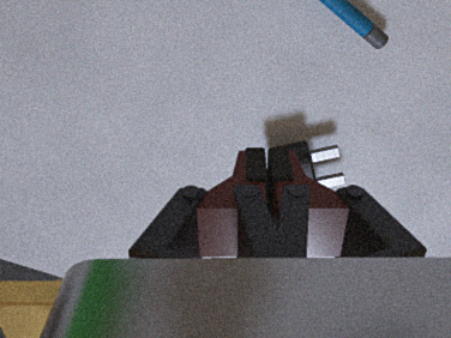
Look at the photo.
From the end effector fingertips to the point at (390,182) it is 17 cm.
